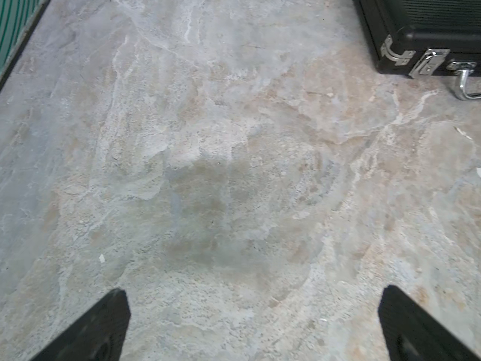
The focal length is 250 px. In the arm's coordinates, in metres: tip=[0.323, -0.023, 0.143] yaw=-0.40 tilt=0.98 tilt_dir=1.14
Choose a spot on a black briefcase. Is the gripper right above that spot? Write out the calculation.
Black briefcase: at (475, 2)
Where the gripper would land: (246, 299)
Error right in the picture ≈ 0.285 m
Error up in the picture ≈ 0.307 m
Picture right, in the arm's axes = (cos(yaw), sin(yaw)) = (cos(-0.40), sin(-0.40)) = (0.921, -0.389)
Picture up, in the arm's axes = (-sin(yaw), cos(yaw)) = (0.389, 0.921)
Move = error right × picture right + error up × picture up = 0.285 × (0.921, -0.389) + 0.307 × (0.389, 0.921) = (0.382, 0.172) m
Target = tip + move = (0.323, -0.023) + (0.382, 0.172) = (0.705, 0.149) m
Distance to move = √(0.382² + 0.172²) = 0.419 m
Lined up (within 0.02 m)? 0.419 ≥ 0.02, so no
